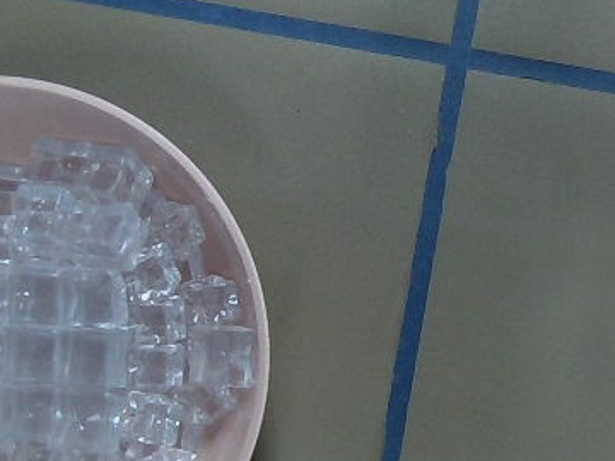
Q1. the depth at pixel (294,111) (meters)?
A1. Roughly 0.388 m

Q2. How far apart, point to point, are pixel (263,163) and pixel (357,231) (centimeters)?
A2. Roughly 5.6 cm

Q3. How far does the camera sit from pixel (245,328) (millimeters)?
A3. Roughly 321 mm

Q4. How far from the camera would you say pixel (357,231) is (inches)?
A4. Roughly 15.0 in

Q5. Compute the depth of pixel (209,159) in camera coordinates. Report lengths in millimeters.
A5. Roughly 390 mm

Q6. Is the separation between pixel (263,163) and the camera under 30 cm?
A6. No

